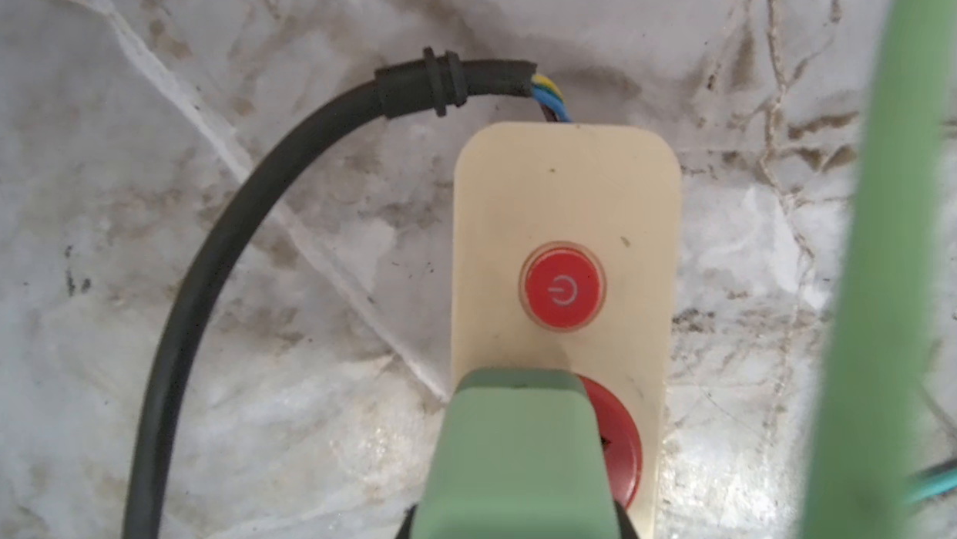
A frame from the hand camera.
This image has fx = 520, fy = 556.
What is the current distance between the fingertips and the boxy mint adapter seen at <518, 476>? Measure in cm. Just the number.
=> 3.1
